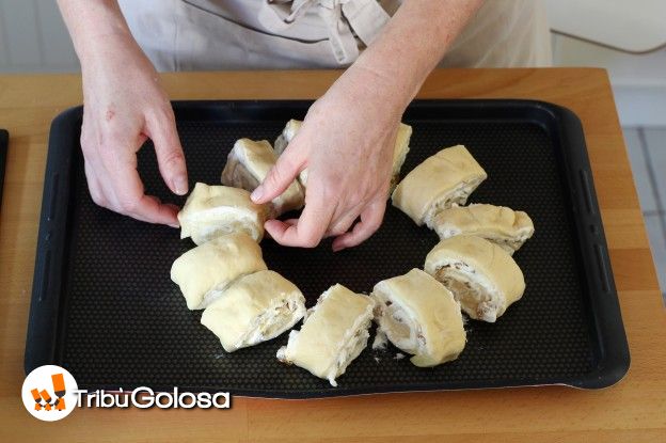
Input: Along its longest axis, how long is the black baking tray? A rough figure will do.
Output: 0.41 metres
Input: What's the distance to the black baking tray from the camera position? A rough figure will do.
Output: 0.96 metres
